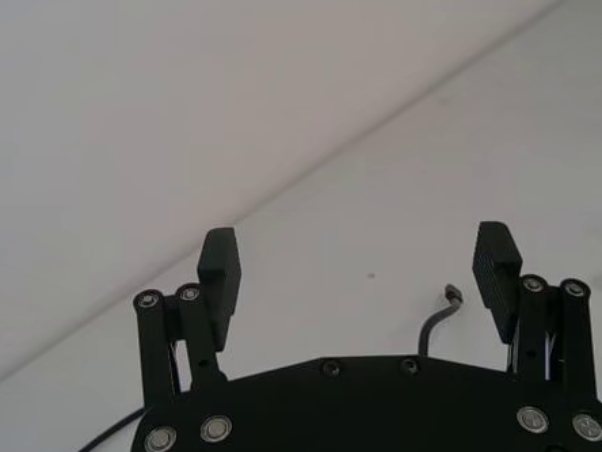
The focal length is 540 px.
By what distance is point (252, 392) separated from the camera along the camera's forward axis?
0.110 meters

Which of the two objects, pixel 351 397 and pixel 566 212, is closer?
pixel 351 397

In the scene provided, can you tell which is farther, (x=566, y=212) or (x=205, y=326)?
(x=566, y=212)

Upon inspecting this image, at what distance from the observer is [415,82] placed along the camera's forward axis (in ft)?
2.310

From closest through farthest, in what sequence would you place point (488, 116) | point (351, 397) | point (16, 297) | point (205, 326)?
point (351, 397) < point (205, 326) < point (16, 297) < point (488, 116)

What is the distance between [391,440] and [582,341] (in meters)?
0.062

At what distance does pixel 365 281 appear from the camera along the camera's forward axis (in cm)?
46.5

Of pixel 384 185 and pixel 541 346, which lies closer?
pixel 541 346

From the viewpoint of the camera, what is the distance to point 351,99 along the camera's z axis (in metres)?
0.637

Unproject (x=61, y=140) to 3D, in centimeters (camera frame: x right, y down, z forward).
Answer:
(-18.8, -6.8, 43.3)

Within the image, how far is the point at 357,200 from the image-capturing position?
22.22 inches

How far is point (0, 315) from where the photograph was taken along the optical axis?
44.2cm

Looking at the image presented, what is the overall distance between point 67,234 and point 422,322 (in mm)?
300

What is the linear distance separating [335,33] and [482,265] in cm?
48.6

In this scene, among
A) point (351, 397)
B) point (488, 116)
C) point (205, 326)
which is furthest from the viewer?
point (488, 116)

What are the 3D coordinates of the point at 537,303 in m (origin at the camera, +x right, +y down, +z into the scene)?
(0.063, 0.021, 0.138)

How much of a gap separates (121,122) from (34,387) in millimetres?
232

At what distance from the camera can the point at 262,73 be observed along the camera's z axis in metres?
0.541

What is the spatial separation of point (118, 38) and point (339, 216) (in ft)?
0.854

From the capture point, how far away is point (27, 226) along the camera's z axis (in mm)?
436

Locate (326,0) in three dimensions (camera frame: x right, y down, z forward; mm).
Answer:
(27, -244, 569)

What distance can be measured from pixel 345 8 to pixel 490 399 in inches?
22.06

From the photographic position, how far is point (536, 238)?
1.443ft
